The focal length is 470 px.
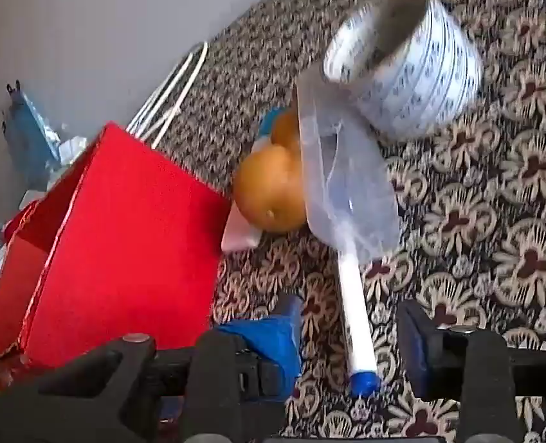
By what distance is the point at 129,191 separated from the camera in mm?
351

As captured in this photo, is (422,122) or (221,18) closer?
(422,122)

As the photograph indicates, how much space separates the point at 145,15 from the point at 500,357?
0.798 meters

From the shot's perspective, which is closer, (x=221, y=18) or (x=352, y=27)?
(x=352, y=27)

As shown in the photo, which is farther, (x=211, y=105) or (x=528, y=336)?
(x=211, y=105)

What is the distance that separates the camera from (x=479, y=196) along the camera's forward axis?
219 mm

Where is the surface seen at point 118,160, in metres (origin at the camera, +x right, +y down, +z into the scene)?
(-0.119, -0.045, 0.352)

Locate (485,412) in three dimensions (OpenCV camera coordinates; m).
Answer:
(0.030, 0.028, 0.061)

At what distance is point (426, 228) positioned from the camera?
237mm

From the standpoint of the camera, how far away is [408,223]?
0.811 ft

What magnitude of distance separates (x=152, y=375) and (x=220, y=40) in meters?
0.663

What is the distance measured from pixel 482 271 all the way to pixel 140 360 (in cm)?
16.7

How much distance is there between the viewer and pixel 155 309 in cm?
33.6

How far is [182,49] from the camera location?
77.9cm

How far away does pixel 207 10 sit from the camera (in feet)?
2.311

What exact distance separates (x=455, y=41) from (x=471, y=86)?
2.8 cm

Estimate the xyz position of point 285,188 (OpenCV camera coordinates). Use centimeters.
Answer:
(0.7, -2.0, 29.1)

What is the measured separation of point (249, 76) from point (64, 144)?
669 mm

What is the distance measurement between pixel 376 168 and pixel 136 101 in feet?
2.486

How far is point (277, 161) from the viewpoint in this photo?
11.61 inches

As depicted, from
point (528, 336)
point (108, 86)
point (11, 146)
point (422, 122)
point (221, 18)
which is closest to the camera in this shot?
point (528, 336)

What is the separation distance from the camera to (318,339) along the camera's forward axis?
0.261 meters

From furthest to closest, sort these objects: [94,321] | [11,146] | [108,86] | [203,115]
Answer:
[11,146], [108,86], [203,115], [94,321]
